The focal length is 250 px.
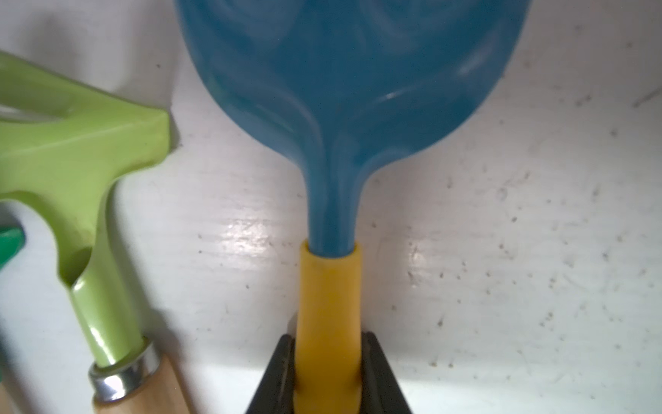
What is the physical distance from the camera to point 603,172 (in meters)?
0.079

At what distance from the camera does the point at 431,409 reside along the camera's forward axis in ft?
0.349

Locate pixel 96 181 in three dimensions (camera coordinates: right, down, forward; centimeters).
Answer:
(-6.8, -0.7, 7.1)

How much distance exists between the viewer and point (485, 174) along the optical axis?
0.079 metres

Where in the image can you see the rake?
(353, 74)

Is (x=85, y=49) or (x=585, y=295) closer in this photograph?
(x=85, y=49)

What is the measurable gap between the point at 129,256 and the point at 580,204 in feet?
0.485

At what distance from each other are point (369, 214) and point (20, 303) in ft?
0.430

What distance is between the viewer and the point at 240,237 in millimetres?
84

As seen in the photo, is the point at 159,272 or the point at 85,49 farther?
the point at 159,272

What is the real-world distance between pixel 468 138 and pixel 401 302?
2.17 inches

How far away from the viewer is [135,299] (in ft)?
0.296

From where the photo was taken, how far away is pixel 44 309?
92 mm

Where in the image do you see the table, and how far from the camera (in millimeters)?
(510,251), 86 millimeters

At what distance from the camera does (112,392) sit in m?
0.080

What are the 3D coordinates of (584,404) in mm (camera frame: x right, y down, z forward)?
(99, 72, 105)

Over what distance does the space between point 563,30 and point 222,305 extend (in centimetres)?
12.9

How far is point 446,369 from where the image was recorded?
100 mm

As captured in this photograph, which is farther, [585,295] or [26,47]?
[585,295]
